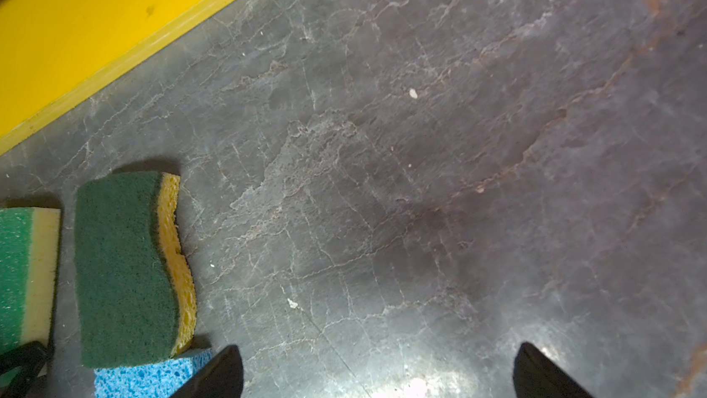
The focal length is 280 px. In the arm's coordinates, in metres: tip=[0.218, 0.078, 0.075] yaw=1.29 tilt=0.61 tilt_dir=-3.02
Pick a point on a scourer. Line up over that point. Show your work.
Scourer: at (134, 277)
Going straight down, the gripper lands at: (401, 308)
Offset right in the image ~ -0.159 m
Offset up in the image ~ 0.014 m
Image right, in the arm's axes = (cos(yaw), sin(yaw)) = (cos(1.29), sin(1.29)) = (0.277, 0.961)
Image up, in the arm's axes = (-sin(yaw), cos(yaw)) = (-0.961, 0.277)
Move = offset right * image right + offset up * image up = -0.159 * (0.277, 0.961) + 0.014 * (-0.961, 0.277) = (-0.057, -0.149) m
New position = tip + move = (0.218, 0.078) + (-0.057, -0.149) = (0.161, -0.071) m
Length of the move = sqrt((-0.057)**2 + (-0.149)**2) = 0.160 m
Already lined up (within 0.02 m)? 0.160 >= 0.02, so no
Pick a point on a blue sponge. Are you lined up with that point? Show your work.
Blue sponge: at (132, 391)
Going straight down, the gripper lands at: (401, 308)
Offset right in the image ~ -0.167 m
Offset up in the image ~ -0.052 m
Image right, in the arm's axes = (cos(yaw), sin(yaw)) = (cos(1.29), sin(1.29)) = (0.277, 0.961)
Image up, in the arm's axes = (-sin(yaw), cos(yaw)) = (-0.961, 0.277)
Move = offset right * image right + offset up * image up = -0.167 * (0.277, 0.961) + (-0.052) * (-0.961, 0.277) = (0.004, -0.175) m
New position = tip + move = (0.218, 0.078) + (0.004, -0.175) = (0.222, -0.097) m
Length of the move = sqrt(0.004**2 + (-0.175)**2) = 0.175 m
Lined up (within 0.02 m)? 0.175 >= 0.02, so no
